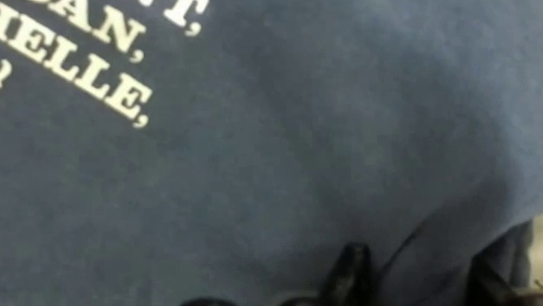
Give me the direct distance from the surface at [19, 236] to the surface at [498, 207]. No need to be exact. That's roughly 125 millimeters.
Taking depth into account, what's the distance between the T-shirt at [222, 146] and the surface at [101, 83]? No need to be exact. Just about 36 millimeters.
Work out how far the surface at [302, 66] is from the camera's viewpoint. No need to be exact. That's 153 millimeters.
